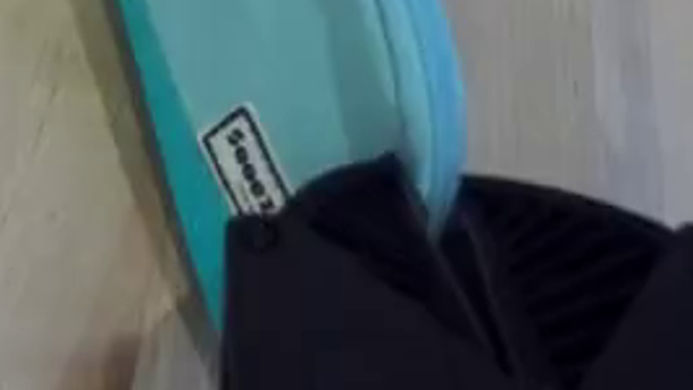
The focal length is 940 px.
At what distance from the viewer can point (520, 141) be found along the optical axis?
319mm

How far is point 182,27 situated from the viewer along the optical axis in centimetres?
22.5

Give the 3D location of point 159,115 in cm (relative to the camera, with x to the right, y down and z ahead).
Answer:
(-5.0, -2.1, 24.9)

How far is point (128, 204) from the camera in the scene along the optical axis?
0.877ft

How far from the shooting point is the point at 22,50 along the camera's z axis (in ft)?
0.893

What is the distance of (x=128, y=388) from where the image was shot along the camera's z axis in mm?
251

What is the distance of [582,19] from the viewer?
1.137ft

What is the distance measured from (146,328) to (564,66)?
0.171 m

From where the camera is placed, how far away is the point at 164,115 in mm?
244

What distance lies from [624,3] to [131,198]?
19.7 cm

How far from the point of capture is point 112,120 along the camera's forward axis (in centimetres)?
27.4

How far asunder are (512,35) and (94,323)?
17.3 centimetres

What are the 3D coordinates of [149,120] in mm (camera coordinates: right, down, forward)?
(-59, -22, 278)

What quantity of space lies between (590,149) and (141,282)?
0.156 meters

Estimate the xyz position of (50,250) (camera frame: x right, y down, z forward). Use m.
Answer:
(-0.081, 0.016, 0.255)

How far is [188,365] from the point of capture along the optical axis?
0.846 ft
